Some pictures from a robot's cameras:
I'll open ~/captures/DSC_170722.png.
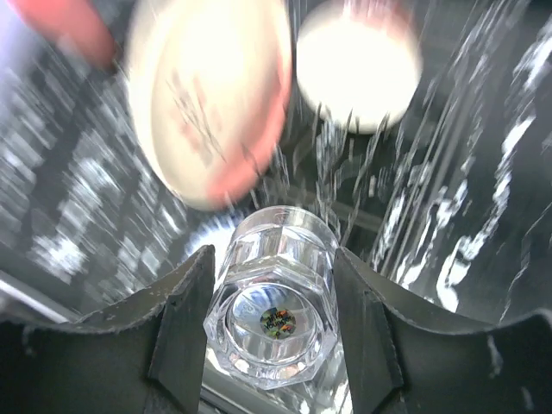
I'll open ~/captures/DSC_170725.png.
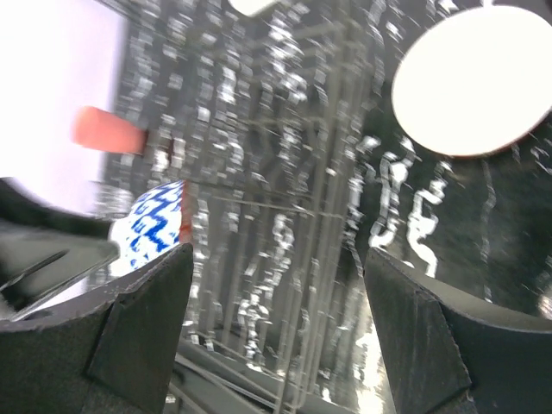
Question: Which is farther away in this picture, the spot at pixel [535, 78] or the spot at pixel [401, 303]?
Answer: The spot at pixel [535, 78], I'd say.

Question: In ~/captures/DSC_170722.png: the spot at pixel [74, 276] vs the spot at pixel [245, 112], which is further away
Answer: That would be the spot at pixel [74, 276].

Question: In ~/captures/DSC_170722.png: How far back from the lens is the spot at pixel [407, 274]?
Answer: The camera is 36.0 cm from the spot at pixel [407, 274].

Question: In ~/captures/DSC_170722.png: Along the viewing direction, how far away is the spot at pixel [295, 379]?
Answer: The camera is 13.2 cm from the spot at pixel [295, 379].

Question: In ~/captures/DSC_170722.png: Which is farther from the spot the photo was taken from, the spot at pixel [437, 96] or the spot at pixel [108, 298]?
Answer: Farther: the spot at pixel [108, 298]

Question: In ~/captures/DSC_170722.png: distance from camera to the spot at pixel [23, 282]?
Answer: Depth: 48.5 cm.

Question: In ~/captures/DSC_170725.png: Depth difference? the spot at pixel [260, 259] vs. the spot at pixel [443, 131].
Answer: Depth difference is 18.2 cm.

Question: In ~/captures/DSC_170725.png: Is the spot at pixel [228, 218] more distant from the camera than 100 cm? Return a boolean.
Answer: false

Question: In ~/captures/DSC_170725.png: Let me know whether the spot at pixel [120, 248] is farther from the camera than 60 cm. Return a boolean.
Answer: false

